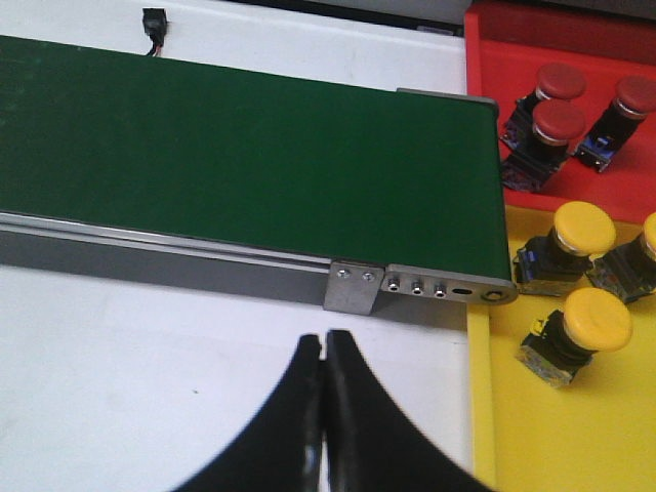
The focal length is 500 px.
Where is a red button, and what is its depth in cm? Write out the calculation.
Position in the image: (561, 81)
Edges: (537, 76), (586, 86)
Size in pixels = sqrt((586 - 537)^2 + (86 - 76)^2) = 50 px
Real size: about 3.6 cm
Distance = focal length * real size / size in pixels = 500 * 3.6 / 50 = 36.0 cm
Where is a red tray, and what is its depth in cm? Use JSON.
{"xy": [510, 38], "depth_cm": 52.7}
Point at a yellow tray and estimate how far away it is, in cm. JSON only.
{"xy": [581, 436], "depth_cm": 32.2}
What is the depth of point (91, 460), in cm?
29.6
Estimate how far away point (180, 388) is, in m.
0.32
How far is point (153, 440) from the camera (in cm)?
30.4
